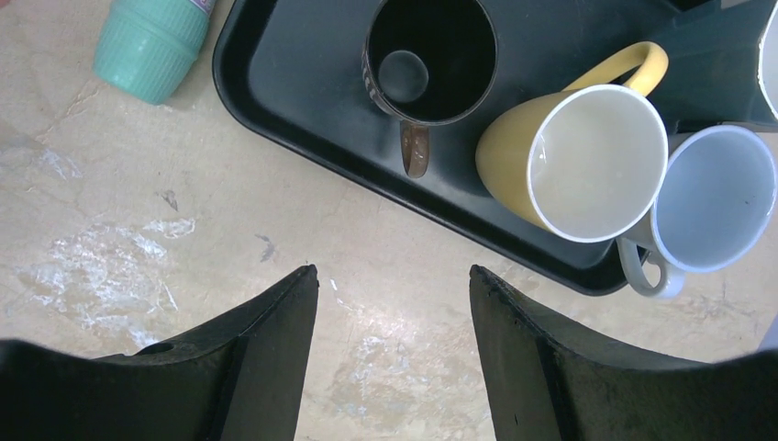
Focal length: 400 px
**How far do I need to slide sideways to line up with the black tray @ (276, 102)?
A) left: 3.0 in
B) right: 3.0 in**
A)

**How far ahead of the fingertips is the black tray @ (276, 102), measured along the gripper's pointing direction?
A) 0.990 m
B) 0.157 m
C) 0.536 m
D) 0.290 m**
B)

